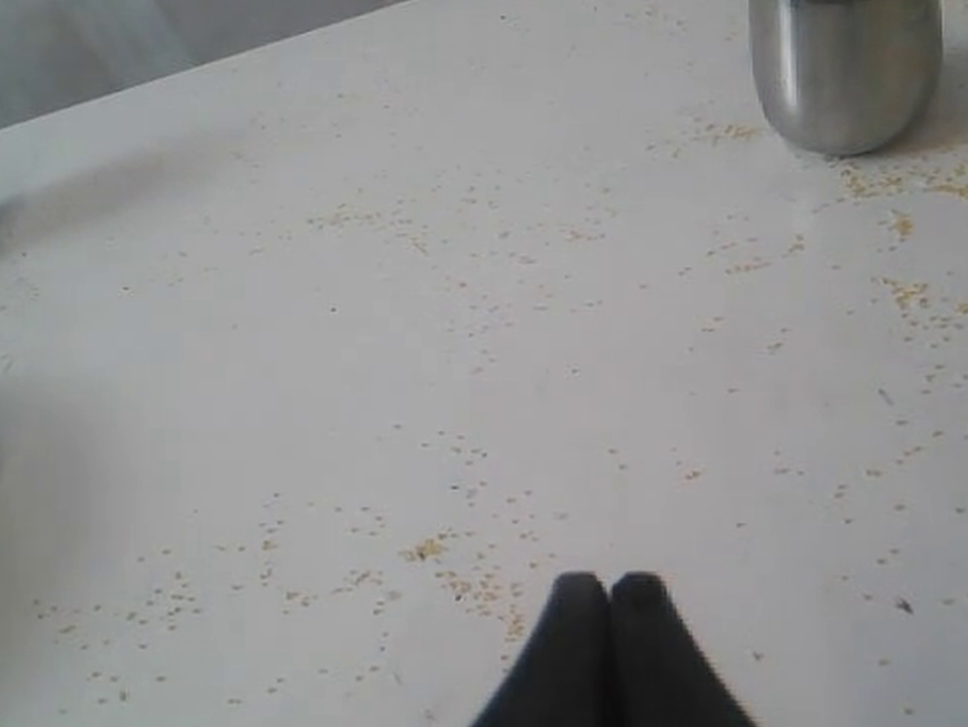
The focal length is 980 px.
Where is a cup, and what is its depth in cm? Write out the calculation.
Pixel: (847, 18)
Edge pixels: (751, 51), (941, 51)
Size in pixels = 941 - 751 = 190 px
Physical size ≈ 7.2 cm
Distance from the camera = focal length · physical size / size in pixels = 980 · 7.2 / 190 = 37.1 cm
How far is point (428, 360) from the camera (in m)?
0.380
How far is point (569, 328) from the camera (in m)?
0.373
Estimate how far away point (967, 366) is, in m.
0.309
